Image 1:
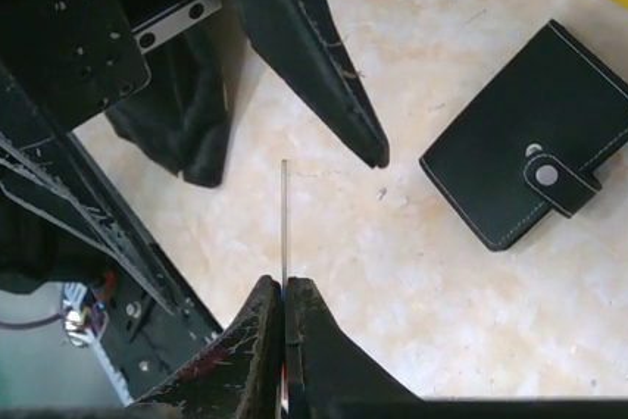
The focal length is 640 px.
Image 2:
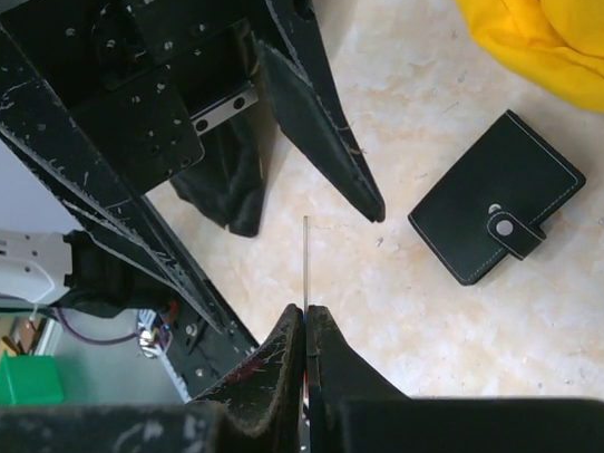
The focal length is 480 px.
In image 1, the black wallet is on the right.
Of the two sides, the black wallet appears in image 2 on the right.
